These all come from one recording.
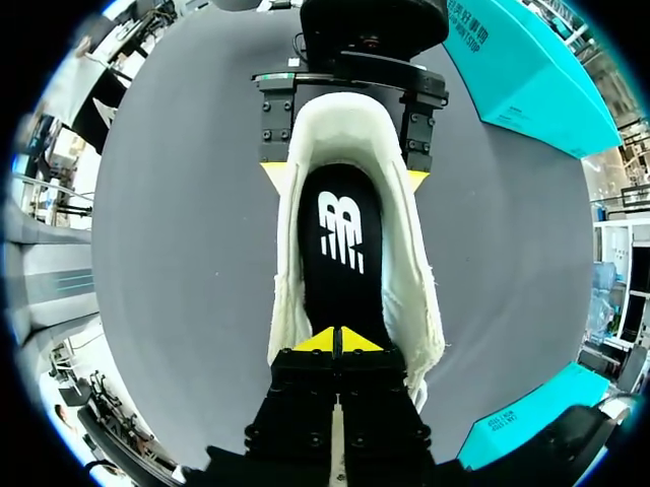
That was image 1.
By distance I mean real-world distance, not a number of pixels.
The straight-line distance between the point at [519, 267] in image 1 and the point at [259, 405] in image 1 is 35 cm.
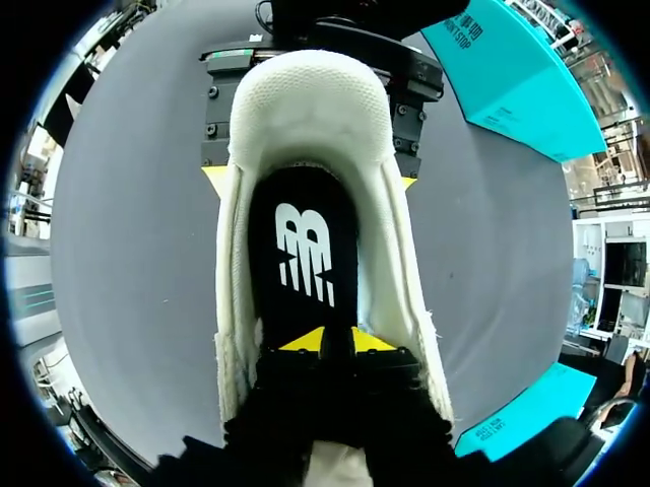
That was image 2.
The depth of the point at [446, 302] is 17 cm.
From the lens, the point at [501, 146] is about 18 cm away.
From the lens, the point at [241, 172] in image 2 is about 6 cm away.
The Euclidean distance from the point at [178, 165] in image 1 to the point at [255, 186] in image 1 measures 12 cm.
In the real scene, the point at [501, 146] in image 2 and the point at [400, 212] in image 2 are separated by 24 cm, point to point.
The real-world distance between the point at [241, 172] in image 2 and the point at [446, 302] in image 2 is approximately 18 cm.
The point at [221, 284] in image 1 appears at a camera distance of 19 cm.
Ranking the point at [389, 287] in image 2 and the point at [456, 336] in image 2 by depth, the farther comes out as the point at [456, 336] in image 2.
